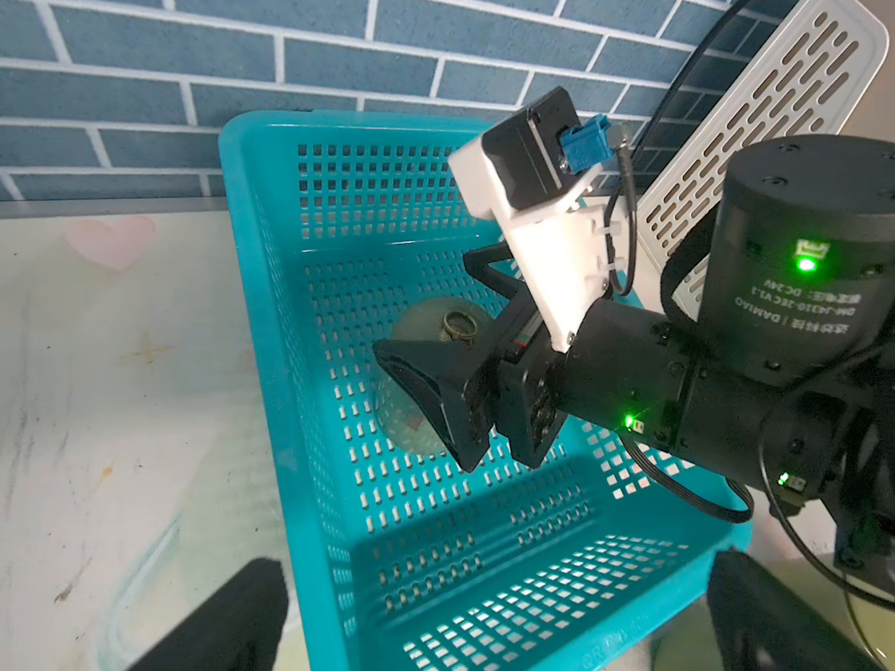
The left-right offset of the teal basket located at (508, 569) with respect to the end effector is 8 millimetres right.
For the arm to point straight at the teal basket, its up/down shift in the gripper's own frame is 206 millimetres down.
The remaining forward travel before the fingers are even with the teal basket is 139 millimetres.
